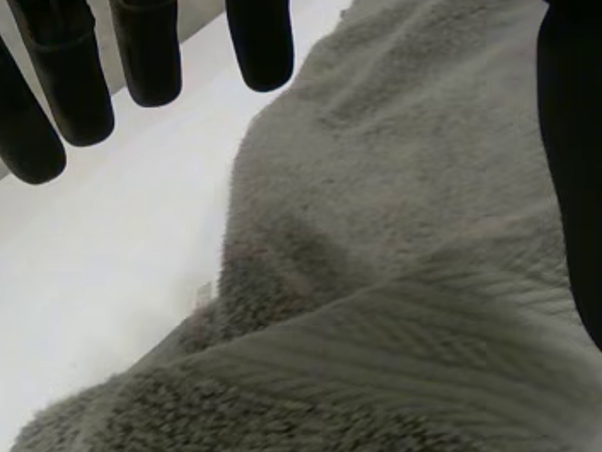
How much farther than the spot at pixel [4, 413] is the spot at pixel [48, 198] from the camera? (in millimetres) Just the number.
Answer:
210
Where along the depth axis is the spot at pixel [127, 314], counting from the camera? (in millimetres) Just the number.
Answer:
304
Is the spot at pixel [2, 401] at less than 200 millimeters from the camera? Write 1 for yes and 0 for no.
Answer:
0
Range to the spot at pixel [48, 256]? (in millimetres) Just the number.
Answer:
402
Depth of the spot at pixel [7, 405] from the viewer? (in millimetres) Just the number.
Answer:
287
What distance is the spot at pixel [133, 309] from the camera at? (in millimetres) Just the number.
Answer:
304
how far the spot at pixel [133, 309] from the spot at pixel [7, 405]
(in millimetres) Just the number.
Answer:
70
